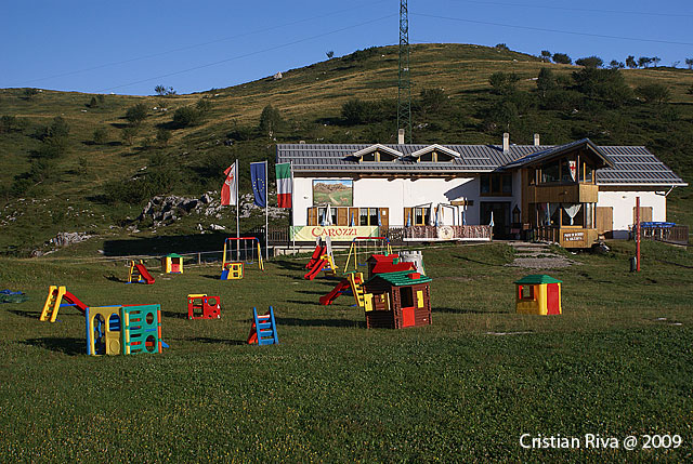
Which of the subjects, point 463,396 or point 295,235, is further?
point 295,235

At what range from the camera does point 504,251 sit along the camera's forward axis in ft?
120

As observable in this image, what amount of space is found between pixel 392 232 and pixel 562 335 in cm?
2813

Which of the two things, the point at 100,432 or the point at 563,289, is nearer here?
the point at 100,432

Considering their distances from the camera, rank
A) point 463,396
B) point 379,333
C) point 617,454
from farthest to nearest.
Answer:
point 379,333 → point 463,396 → point 617,454

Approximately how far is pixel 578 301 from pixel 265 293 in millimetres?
10869

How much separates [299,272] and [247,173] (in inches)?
1532

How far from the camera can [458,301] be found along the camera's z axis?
67.7ft

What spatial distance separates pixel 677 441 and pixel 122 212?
60.6 m

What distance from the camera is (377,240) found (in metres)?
41.0

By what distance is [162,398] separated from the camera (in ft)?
30.7

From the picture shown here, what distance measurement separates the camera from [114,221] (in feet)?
195

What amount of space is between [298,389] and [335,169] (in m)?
33.0

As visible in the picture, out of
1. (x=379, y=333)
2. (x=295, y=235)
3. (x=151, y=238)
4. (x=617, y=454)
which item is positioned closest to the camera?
(x=617, y=454)

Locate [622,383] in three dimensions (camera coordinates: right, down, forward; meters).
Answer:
(3.96, 2.18, 9.47)

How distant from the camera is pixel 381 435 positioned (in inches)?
308

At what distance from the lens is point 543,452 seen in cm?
728

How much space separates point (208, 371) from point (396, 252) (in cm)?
2777

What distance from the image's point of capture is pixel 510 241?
40.5 meters

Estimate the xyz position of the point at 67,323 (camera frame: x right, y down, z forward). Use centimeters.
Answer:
(-737, 243, 1741)

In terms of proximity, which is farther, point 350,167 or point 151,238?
point 151,238

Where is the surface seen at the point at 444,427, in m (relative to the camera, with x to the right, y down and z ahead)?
(1.19, 2.37, 7.98)

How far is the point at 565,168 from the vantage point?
39750mm
